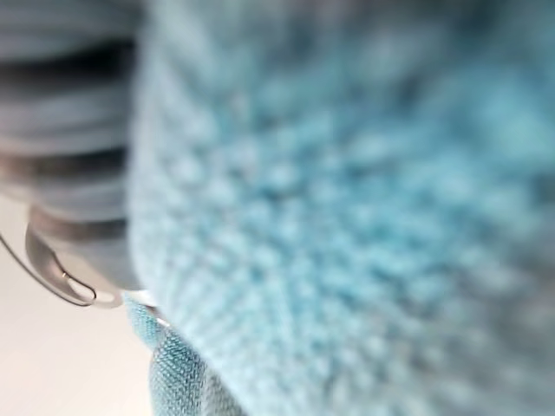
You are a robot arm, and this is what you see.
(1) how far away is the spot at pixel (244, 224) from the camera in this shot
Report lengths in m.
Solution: 0.046 m.
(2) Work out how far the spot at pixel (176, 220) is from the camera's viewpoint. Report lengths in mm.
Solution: 53 mm.
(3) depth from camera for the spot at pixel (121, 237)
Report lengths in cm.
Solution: 7.9 cm.
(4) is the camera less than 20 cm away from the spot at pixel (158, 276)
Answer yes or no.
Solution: Yes.
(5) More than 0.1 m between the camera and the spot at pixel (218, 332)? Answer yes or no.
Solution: No.
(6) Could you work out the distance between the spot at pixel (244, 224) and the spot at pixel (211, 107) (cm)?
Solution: 1.9 cm.
